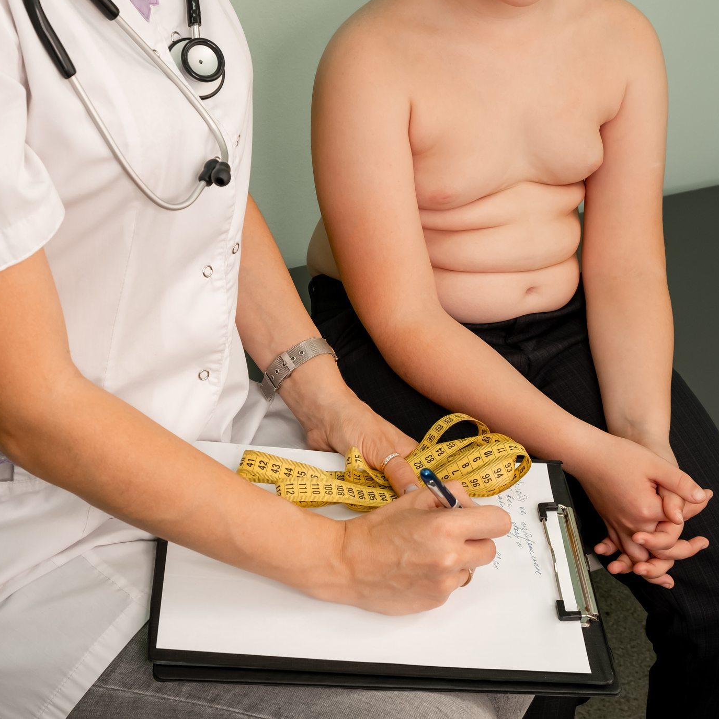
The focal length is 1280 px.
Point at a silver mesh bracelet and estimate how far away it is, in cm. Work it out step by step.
Pixel: (293, 363)
Edge pixels: (260, 387), (324, 340)
Size in the image = sqrt((324 - 260)^2 + (387 - 340)^2) = 79 px
Actual size: about 6.7 cm
Distance from the camera = focal length * actual size / size in the image = 1280 * 6.7 / 79 = 108.6 cm
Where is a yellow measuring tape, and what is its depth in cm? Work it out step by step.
Pixel: (373, 486)
Edge pixels: (244, 477), (528, 455)
Size in the image = sqrt((528 - 244)^2 + (477 - 455)^2) = 285 px
Actual size: about 21.1 cm
Distance from the camera = focal length * actual size / size in the image = 1280 * 21.1 / 285 = 94.8 cm
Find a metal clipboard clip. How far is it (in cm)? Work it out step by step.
Pixel: (573, 565)
Edge pixels: (555, 503), (585, 626)
Size in the image = sqrt((585 - 555)^2 + (626 - 503)^2) = 127 px
Actual size: about 8.8 cm
Distance from the camera = focal length * actual size / size in the image = 1280 * 8.8 / 127 = 88.7 cm
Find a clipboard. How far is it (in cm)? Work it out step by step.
Pixel: (398, 669)
Edge pixels: (155, 666), (597, 613)
Size in the image = sqrt((597 - 155)^2 + (666 - 613)^2) = 445 px
Actual size: about 29.1 cm
Distance from the camera = focal length * actual size / size in the image = 1280 * 29.1 / 445 = 83.7 cm
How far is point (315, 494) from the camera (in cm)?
92.4
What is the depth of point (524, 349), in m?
1.20
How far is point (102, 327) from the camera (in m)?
0.87
